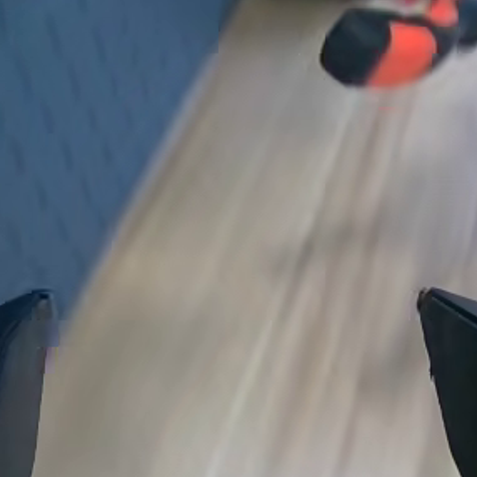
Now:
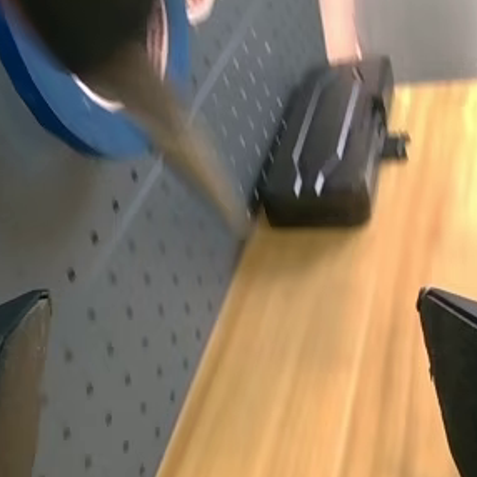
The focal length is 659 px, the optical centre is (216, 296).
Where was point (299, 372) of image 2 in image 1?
[280, 142]
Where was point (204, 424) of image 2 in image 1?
[177, 187]
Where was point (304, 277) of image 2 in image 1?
[296, 45]
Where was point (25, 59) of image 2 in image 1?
out of view
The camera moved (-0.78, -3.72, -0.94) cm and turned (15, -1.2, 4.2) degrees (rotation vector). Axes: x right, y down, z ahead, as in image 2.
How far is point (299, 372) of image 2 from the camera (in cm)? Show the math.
Same point in image 1: (280, 142)
Lens distortion: small
With the camera's turn undone = (280, 142) rotated by (-15, 1.2, -4.2) degrees = (287, 312)
Shift in y = 312 - 372 = -60 px
Pixels from centre = 312 - 296 = 16 px
Depth = (focal length * move down - pixels from centre * move ahead) / shift = (659 * (-3.72) - 16 * (-0.94)) / (-60) = (-2451.48 - (-15.04)) / (-60) = -2436.44 / (-60) = 40.6 cm
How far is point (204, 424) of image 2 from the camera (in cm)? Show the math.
Same point in image 1: (177, 187)
Lens distortion: small
With the camera's turn undone = (177, 187) rotated by (-15, 1.2, -4.2) degrees = (190, 363)
Shift in y = 363 - 424 = -61 px
Pixels from centre = 363 - 296 = 67 px
Depth = (focal length * move down - pixels from centre * move ahead) / shift = (659 * (-3.72) - 67 * (-0.94)) / (-61) = (-2451.48 - (-62.98)) / (-61) = -2388.5 / (-61) = 39.2 cm
